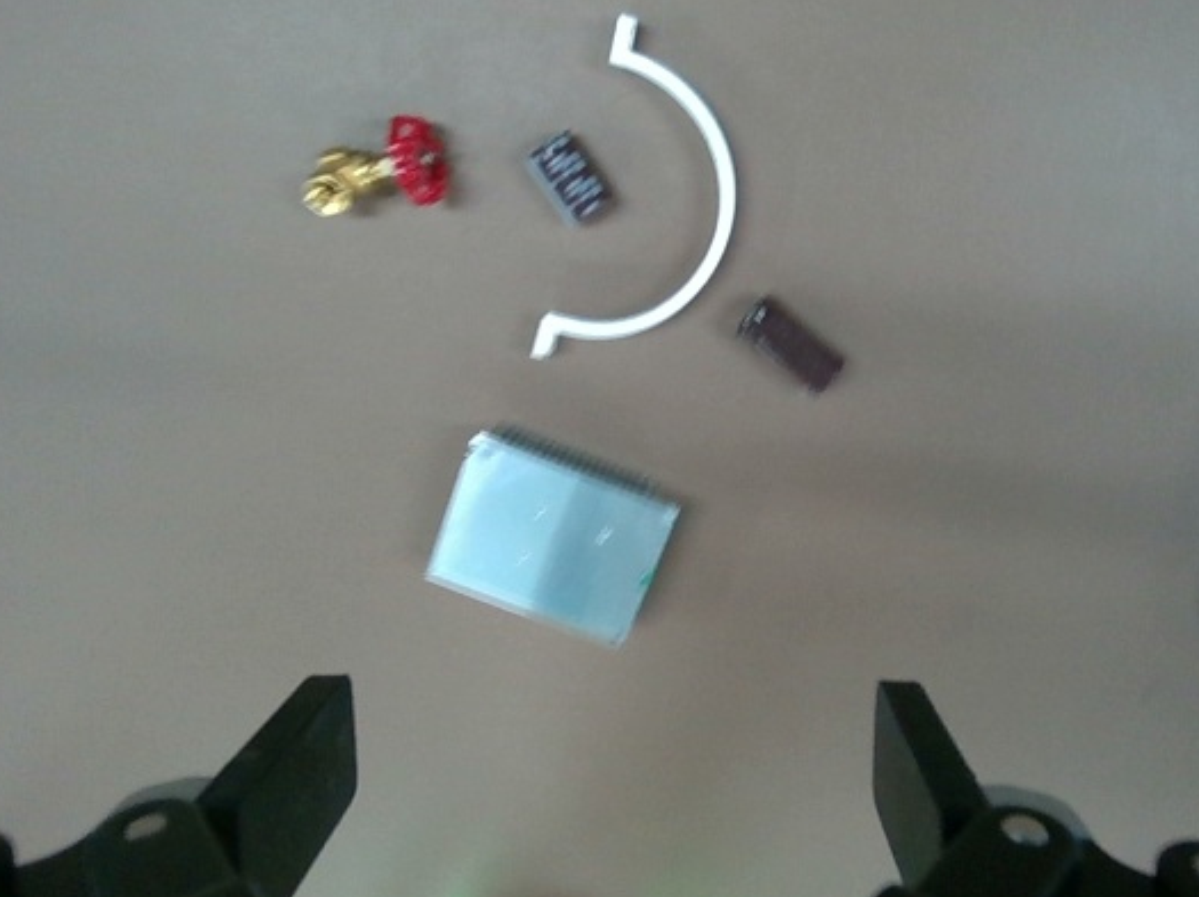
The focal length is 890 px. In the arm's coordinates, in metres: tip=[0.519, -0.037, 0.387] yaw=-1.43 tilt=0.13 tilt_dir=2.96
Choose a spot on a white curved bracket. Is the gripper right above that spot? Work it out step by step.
White curved bracket: at (727, 199)
Going straight down, the gripper lands at: (677, 362)
Offset right in the image ≈ 0.031 m
Offset up in the image ≈ 0.098 m
Image right, in the arm's axes = (cos(yaw), sin(yaw)) = (cos(-1.43), sin(-1.43)) = (0.140, -0.990)
Image up, in the arm's axes = (-sin(yaw), cos(yaw)) = (0.990, 0.140)
Move = offset right × image right + offset up × image up = 0.031 × (0.140, -0.990) + 0.098 × (0.990, 0.140) = (0.101, -0.017) m
Goal = tip + move = (0.519, -0.037) + (0.101, -0.017) = (0.620, -0.054) m
Length of the move = √(0.101² + (-0.017)²) = 0.102 m
Lined up (within 0.02 m)? 0.102 ≥ 0.02, so no
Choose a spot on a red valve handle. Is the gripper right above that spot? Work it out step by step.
Red valve handle: at (380, 172)
Going straight down, the gripper lands at: (677, 362)
Offset right in the image ≈ -0.167 m
Offset up in the image ≈ 0.118 m
Image right, in the arm's axes = (cos(yaw), sin(yaw)) = (cos(-1.43), sin(-1.43)) = (0.140, -0.990)
Image up, in the arm's axes = (-sin(yaw), cos(yaw)) = (0.990, 0.140)
Move = offset right × image right + offset up × image up = -0.167 × (0.140, -0.990) + 0.118 × (0.990, 0.140) = (0.093, 0.182) m
Goal = tip + move = (0.519, -0.037) + (0.093, 0.182) = (0.612, 0.145) m
Length of the move = √(0.093² + 0.182²) = 0.204 m
Lined up (within 0.02 m)? 0.204 ≥ 0.02, so no
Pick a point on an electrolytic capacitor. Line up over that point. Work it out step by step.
Electrolytic capacitor: at (572, 181)
Going straight down, the gripper lands at: (677, 362)
Offset right in the image ≈ -0.057 m
Offset up in the image ≈ 0.109 m
Image right, in the arm's axes = (cos(yaw), sin(yaw)) = (cos(-1.43), sin(-1.43)) = (0.140, -0.990)
Image up, in the arm's axes = (-sin(yaw), cos(yaw)) = (0.990, 0.140)
Move = offset right × image right + offset up × image up = -0.057 × (0.140, -0.990) + 0.109 × (0.990, 0.140) = (0.100, 0.072) m
Goal = tip + move = (0.519, -0.037) + (0.100, 0.072) = (0.619, 0.035) m
Length of the move = √(0.100² + 0.072²) = 0.123 m
Already lined up (within 0.02 m)? 0.123 ≥ 0.02, so no
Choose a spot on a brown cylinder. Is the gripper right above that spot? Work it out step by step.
Brown cylinder: at (793, 345)
Going straight down, the gripper lands at: (677, 362)
Offset right in the image ≈ 0.069 m
Offset up in the image ≈ 0.011 m
Image right, in the arm's axes = (cos(yaw), sin(yaw)) = (cos(-1.43), sin(-1.43)) = (0.140, -0.990)
Image up, in the arm's axes = (-sin(yaw), cos(yaw)) = (0.990, 0.140)
Move = offset right × image right + offset up × image up = 0.069 × (0.140, -0.990) + 0.011 × (0.990, 0.140) = (0.021, -0.067) m
Goal = tip + move = (0.519, -0.037) + (0.021, -0.067) = (0.540, -0.104) m
Length of the move = √(0.021² + (-0.067)²) = 0.070 m
Lined up (within 0.02 m)? 0.070 ≥ 0.02, so no
